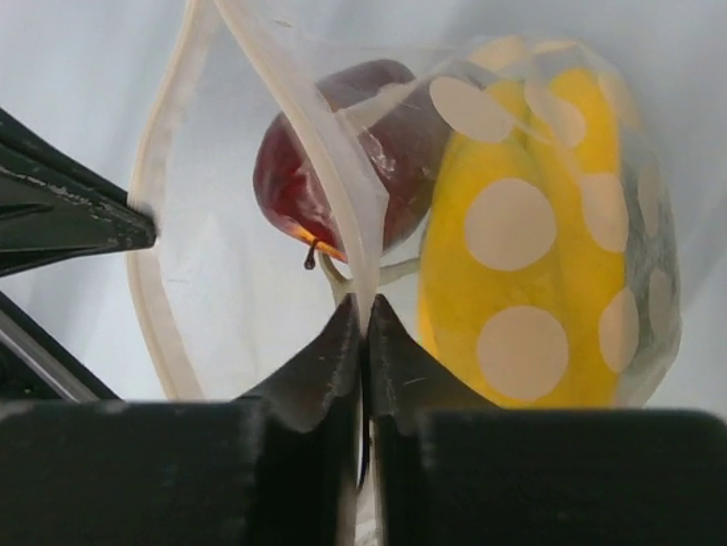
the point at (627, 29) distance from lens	0.302 m
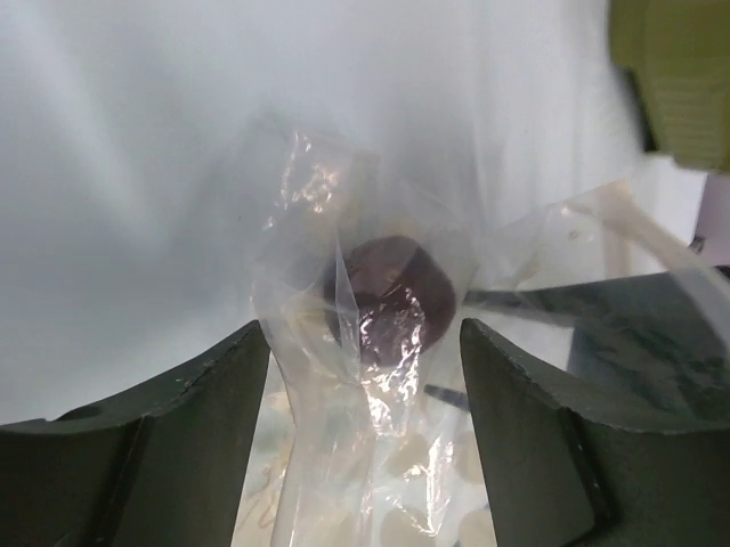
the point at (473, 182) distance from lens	0.241 m
